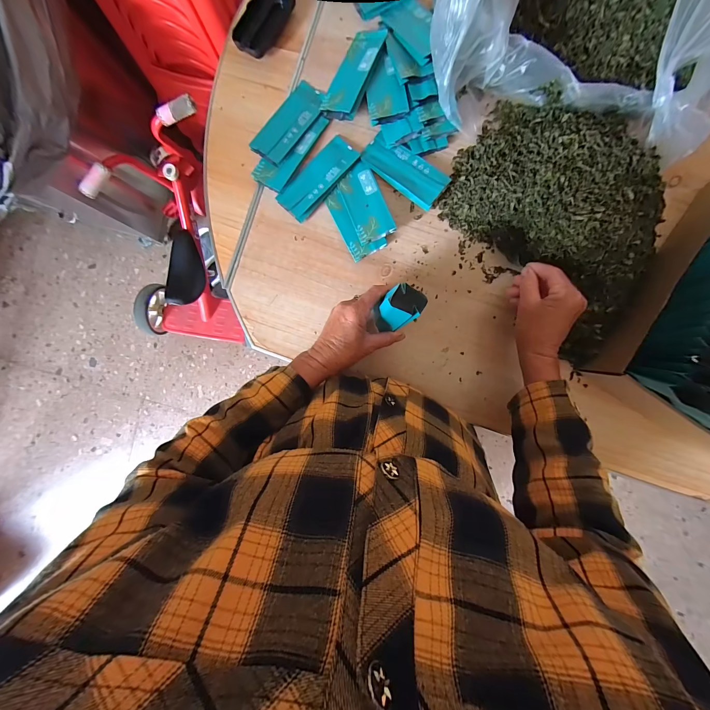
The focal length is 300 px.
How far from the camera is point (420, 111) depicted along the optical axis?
0.427 meters

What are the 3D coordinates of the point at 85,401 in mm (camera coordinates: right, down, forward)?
(-1105, 190, 1231)

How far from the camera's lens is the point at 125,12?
699mm

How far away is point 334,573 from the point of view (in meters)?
0.153

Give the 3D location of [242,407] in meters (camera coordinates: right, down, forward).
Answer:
(-0.124, 0.058, 0.330)

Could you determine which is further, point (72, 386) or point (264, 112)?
point (72, 386)

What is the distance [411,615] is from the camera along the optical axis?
0.482 feet

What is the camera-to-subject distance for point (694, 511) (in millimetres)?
1149

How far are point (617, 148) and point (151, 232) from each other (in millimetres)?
1302

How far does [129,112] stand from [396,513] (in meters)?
1.279

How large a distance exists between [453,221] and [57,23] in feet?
2.993

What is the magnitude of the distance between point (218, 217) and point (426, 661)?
0.542 metres

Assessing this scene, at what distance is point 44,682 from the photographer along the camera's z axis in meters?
0.114

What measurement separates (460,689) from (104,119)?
1.318 metres

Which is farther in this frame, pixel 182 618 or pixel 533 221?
pixel 533 221

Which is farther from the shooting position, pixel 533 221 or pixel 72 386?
pixel 72 386

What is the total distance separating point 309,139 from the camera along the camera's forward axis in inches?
17.81

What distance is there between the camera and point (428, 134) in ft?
1.424

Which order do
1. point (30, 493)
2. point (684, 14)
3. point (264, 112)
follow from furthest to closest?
point (30, 493) > point (264, 112) > point (684, 14)

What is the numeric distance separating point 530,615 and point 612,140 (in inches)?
19.62

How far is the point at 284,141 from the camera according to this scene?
17.58 inches

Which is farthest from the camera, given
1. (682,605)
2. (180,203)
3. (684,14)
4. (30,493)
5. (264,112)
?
(30,493)

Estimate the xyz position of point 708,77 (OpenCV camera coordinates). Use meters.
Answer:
(0.427, -0.335, 0.363)
